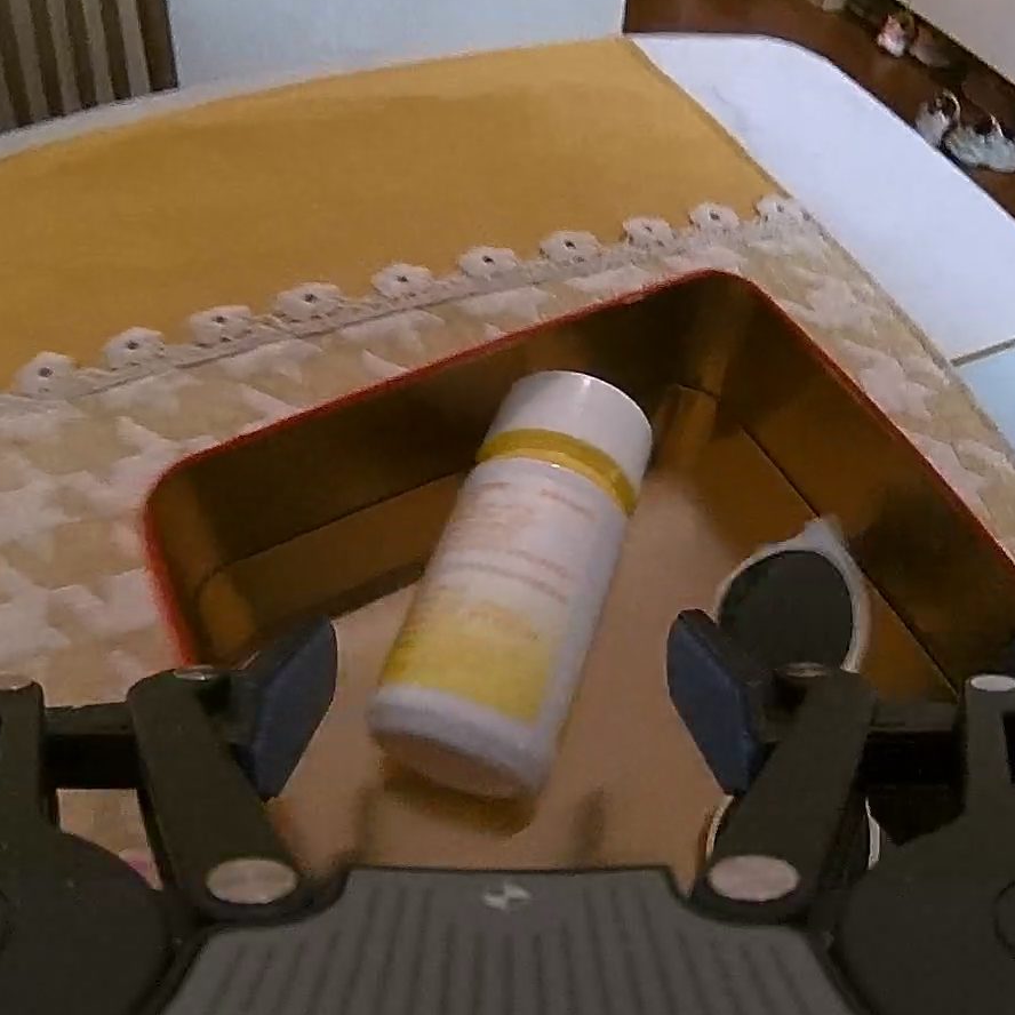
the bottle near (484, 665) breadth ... 4 cm
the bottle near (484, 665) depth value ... 18 cm
